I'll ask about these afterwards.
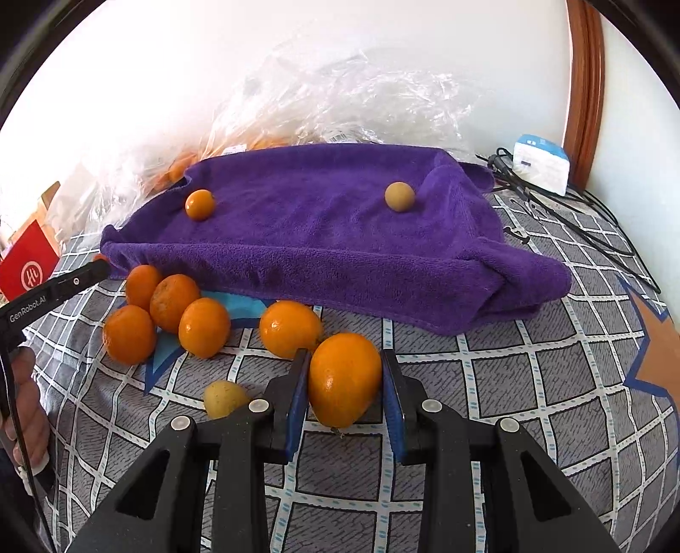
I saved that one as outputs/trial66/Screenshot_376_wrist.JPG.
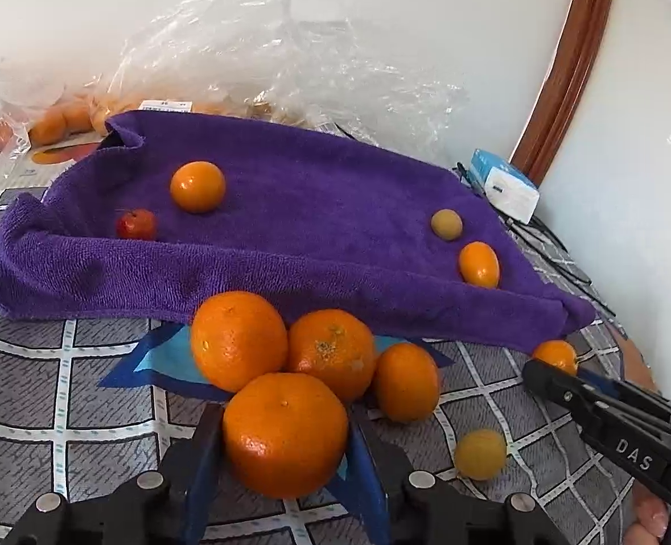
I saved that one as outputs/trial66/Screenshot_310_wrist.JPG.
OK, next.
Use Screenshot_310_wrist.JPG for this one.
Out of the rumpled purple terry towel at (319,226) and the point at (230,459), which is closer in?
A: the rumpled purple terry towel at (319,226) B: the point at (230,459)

B

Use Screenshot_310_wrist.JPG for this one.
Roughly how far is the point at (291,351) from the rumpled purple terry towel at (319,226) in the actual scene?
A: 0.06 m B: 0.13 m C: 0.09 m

B

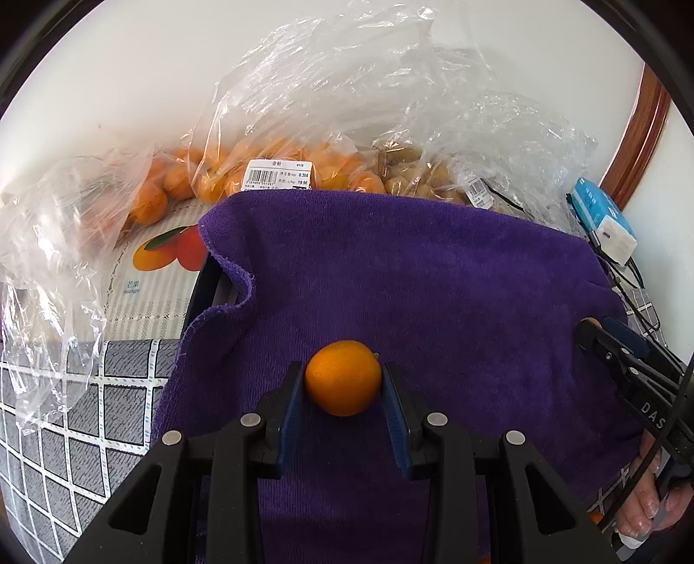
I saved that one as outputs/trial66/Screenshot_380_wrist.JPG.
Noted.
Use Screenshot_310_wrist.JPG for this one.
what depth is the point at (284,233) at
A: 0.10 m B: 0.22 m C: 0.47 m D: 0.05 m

B

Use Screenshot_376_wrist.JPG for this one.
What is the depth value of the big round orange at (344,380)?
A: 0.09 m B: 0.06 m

A

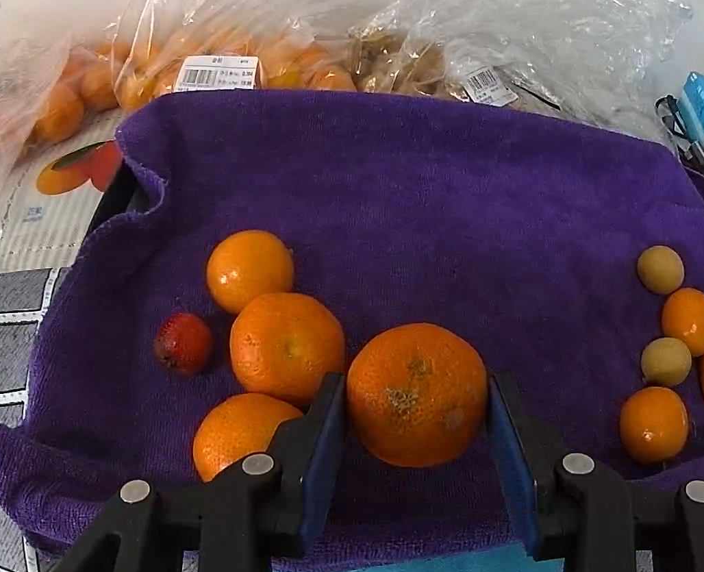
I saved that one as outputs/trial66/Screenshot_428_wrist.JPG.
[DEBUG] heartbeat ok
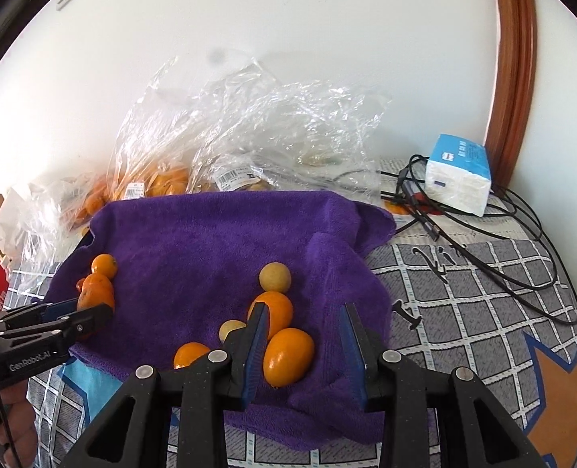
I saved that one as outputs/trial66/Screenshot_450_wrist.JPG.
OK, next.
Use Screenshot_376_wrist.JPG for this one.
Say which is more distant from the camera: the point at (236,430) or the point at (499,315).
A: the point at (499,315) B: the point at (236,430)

A

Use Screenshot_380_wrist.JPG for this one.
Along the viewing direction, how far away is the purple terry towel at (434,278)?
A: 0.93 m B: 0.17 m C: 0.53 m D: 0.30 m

B

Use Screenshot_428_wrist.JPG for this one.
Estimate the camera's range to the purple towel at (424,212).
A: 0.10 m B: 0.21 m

B

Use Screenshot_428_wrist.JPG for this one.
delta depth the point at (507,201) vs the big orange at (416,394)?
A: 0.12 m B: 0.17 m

A

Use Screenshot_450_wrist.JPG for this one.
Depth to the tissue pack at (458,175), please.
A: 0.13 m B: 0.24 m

B

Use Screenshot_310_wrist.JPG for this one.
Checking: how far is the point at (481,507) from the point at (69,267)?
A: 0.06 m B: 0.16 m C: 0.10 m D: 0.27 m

B

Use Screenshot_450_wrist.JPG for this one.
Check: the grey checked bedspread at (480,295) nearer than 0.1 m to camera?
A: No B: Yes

A

